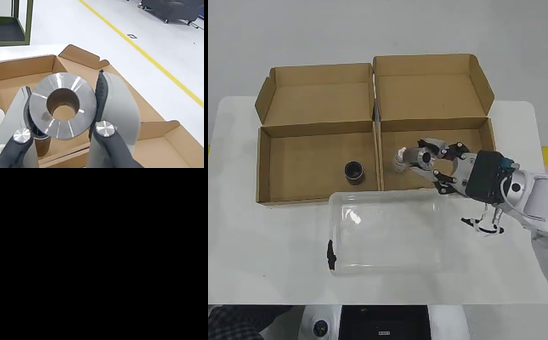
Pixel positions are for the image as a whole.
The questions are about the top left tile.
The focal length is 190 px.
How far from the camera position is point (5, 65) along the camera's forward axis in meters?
0.494

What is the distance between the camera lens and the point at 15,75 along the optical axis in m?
0.536

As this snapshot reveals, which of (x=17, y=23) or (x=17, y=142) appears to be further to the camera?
(x=17, y=23)

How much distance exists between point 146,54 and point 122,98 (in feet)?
7.815

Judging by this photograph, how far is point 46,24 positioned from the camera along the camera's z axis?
2.247 m

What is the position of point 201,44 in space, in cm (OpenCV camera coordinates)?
(165.0, -65.5, 342.9)

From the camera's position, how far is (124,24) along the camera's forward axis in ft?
10.093

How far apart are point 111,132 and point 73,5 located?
3.268 m

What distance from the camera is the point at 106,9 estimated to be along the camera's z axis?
135.26 inches

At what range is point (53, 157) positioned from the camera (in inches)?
12.98

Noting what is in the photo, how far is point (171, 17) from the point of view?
379.1 centimetres

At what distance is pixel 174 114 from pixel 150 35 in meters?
1.722

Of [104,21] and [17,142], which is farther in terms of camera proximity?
[104,21]

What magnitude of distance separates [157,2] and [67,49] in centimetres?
379.8

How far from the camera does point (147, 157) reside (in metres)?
0.424

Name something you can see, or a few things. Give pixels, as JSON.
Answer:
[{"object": "metal ring", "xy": [41, 120]}]

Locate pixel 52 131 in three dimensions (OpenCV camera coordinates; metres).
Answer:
(-0.029, 0.027, 0.100)

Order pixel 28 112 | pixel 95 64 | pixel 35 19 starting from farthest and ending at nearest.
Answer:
pixel 35 19, pixel 95 64, pixel 28 112
